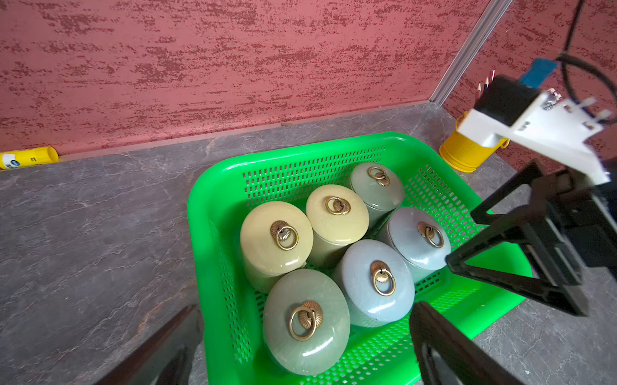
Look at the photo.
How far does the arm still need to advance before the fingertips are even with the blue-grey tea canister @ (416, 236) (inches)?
~6.0 in

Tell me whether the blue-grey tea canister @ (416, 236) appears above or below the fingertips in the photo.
Above

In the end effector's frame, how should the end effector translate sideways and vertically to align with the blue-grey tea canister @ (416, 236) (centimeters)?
Right: 13.6 cm and down: 7.9 cm

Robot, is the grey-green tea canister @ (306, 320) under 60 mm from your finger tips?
No

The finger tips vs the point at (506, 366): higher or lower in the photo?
Higher

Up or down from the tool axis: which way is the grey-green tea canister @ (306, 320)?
Down

